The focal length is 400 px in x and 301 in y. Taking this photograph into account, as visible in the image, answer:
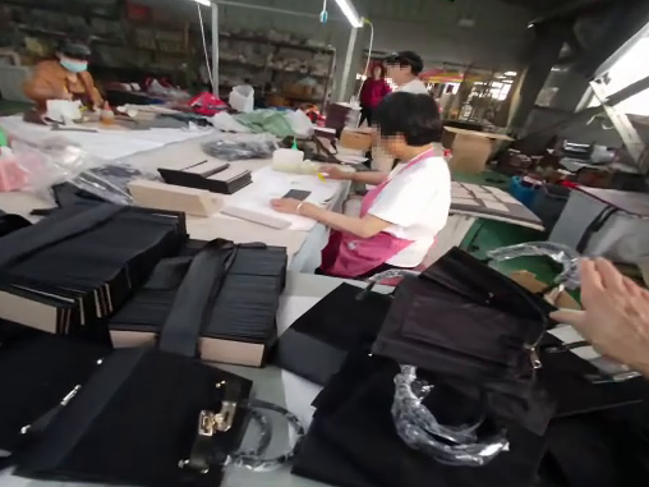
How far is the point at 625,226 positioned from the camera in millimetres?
2775

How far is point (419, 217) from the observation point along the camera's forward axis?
50.22 inches

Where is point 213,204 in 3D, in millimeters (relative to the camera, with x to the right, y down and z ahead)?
(-353, -167, 1298)

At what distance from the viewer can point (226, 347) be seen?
0.608 meters

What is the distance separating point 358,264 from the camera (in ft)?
4.780

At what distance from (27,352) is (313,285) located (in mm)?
490

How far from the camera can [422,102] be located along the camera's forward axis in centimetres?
117.7

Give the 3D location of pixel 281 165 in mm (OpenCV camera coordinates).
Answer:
(-188, -470, 1801)

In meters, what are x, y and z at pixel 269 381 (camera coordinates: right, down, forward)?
(-0.085, 0.285, 0.625)

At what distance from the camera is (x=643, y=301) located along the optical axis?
1.273 ft

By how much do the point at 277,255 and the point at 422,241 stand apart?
26.50 inches

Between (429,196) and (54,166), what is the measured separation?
1073 mm

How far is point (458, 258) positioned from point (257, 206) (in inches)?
33.36

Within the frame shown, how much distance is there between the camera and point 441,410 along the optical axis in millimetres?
527

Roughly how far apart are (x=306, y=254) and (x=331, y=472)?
729 mm

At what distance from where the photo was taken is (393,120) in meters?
1.144

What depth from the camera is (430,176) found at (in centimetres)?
125.2
